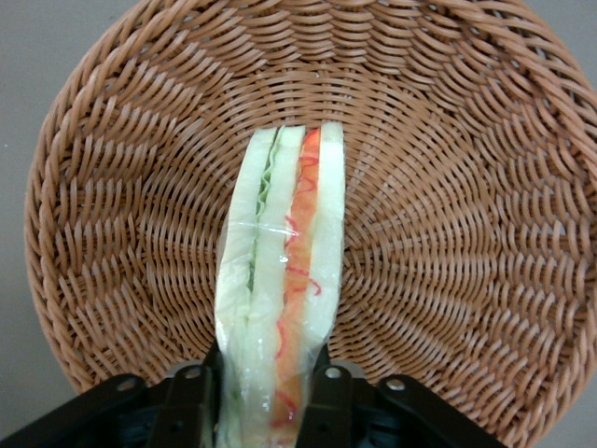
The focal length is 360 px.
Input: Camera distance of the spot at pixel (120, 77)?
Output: 17 cm
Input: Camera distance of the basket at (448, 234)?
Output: 21 cm
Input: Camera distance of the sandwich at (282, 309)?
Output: 14 cm
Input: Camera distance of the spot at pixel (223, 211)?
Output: 21 cm
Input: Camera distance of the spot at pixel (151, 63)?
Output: 17 cm
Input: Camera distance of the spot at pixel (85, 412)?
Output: 10 cm
